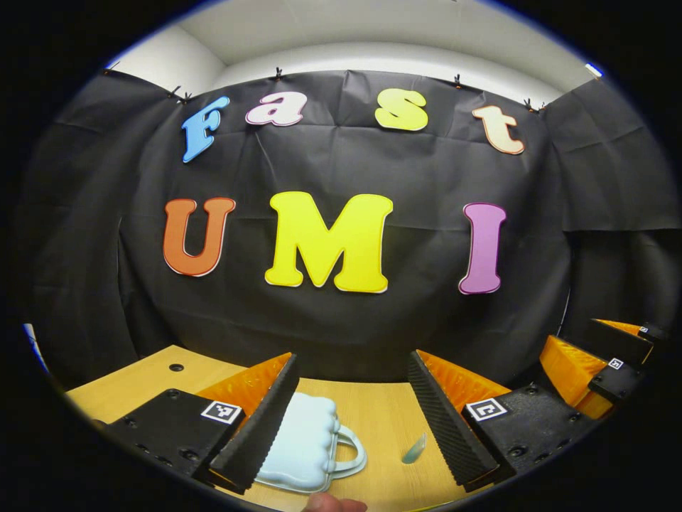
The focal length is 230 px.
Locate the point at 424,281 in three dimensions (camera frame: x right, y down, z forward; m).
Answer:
(0.226, 0.078, 0.577)

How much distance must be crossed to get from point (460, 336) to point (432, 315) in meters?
0.14

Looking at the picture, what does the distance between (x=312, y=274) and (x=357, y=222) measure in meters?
0.20

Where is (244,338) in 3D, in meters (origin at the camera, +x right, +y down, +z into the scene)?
(-0.303, 0.288, 0.611)

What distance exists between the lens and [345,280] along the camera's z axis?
0.59 metres

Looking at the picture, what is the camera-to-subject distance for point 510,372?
516 millimetres

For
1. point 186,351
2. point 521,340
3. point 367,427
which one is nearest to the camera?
point 367,427

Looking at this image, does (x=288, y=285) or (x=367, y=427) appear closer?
(x=367, y=427)

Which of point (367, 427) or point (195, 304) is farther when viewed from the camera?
point (195, 304)

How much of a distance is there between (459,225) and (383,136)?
0.38 metres

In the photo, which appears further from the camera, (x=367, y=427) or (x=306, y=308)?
(x=306, y=308)

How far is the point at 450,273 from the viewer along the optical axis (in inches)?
22.42

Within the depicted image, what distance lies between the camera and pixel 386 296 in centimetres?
58.5

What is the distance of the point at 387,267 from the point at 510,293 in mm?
410

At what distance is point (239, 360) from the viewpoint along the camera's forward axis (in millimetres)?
621

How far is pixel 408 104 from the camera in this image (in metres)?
0.59

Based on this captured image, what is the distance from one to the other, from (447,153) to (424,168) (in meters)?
0.11

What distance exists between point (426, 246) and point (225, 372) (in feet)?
2.48

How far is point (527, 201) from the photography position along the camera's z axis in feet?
1.73

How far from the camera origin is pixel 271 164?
0.62 m

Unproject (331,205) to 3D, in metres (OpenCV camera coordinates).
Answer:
(-0.027, -0.156, 0.595)

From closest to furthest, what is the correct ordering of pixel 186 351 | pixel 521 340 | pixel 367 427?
pixel 367 427
pixel 521 340
pixel 186 351

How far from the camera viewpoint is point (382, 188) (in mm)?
588
